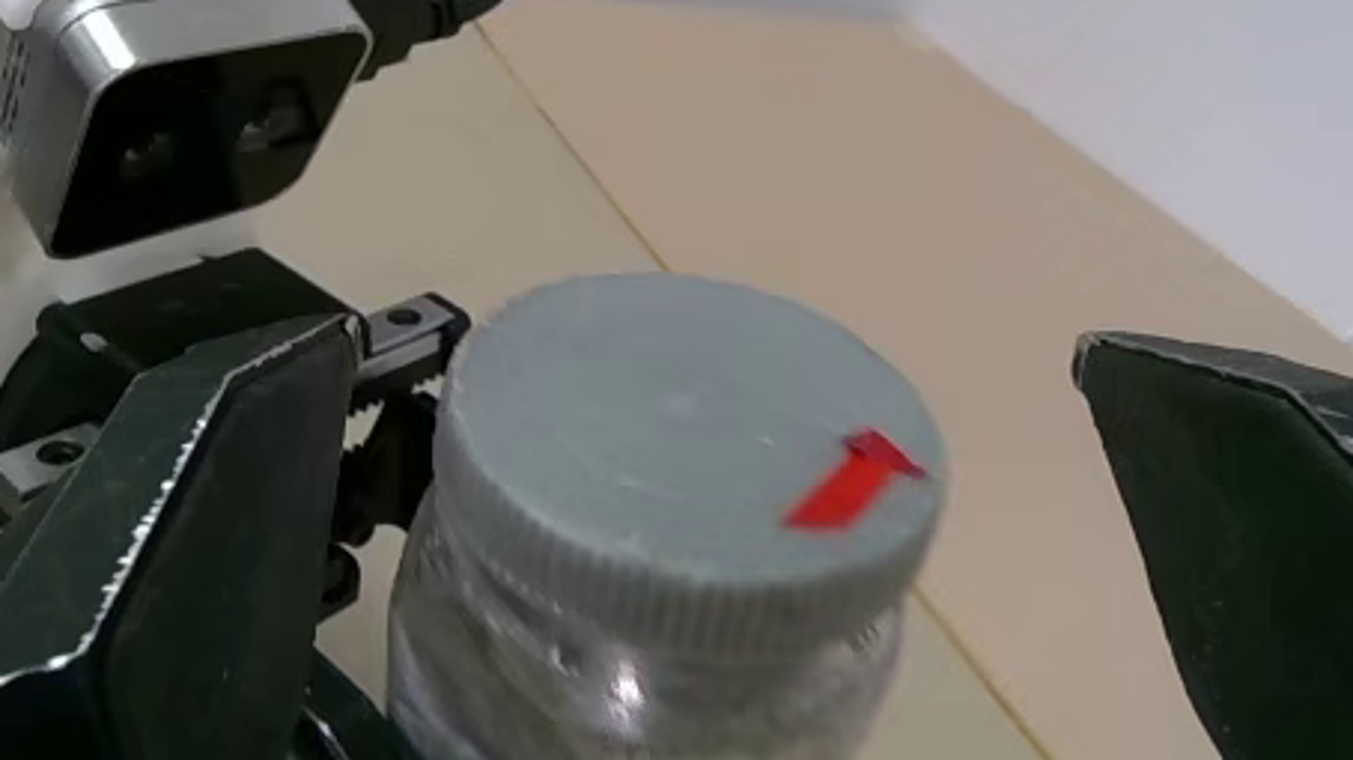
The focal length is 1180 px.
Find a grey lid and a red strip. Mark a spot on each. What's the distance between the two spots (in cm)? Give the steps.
Grey lid: at (639, 424), depth ≈ 9.3 cm
Red strip: at (877, 463), depth ≈ 9.1 cm
Offset across the image ≈ 1.9 cm
Depth offset = 9.3 − 9.1 = 0.2 cm
Total distance = √(offset across the image² + depth offset²) = √(1.9² + 0.2²) = 1.9 cm
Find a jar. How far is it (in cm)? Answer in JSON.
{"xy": [672, 529], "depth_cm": 8.6}
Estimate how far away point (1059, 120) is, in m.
0.825
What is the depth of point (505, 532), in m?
0.087
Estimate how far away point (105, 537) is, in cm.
6.3
